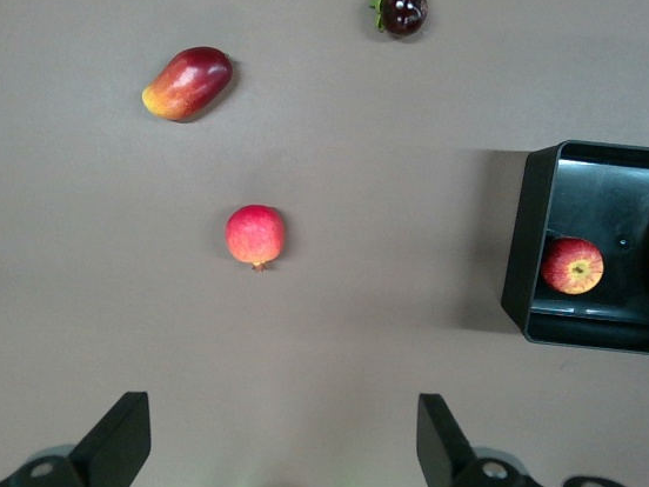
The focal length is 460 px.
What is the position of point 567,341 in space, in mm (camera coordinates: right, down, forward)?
(296, 120, 561)

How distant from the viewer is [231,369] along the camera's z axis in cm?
67.6

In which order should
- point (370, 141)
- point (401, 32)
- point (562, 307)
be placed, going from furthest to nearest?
point (562, 307), point (370, 141), point (401, 32)

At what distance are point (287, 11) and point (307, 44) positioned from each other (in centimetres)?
4.9

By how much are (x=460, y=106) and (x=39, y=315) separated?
674mm

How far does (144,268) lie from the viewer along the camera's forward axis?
2.133ft

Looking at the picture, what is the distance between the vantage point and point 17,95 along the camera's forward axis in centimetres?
61.0

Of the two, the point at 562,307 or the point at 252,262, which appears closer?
the point at 252,262

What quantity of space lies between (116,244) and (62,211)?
0.293 ft

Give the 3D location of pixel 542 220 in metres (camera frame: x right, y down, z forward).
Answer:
(0.255, -0.027, 0.539)

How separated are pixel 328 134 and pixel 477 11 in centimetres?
24.7

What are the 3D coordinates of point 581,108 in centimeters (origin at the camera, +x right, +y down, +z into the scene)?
(34.0, -17.9, 61.0)

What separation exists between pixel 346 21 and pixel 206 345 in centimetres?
49.0

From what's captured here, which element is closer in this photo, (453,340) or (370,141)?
(370,141)

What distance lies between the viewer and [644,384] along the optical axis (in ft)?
2.22

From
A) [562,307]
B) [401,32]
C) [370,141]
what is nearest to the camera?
[401,32]

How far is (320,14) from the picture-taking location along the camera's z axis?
59.0 cm

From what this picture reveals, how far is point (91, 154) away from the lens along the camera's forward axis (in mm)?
623

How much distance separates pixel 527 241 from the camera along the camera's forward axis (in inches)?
22.85

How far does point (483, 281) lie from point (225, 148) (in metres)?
0.41

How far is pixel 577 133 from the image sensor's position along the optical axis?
61.5 cm

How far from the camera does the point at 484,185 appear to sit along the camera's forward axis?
62.8 cm

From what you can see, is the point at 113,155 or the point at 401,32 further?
the point at 113,155
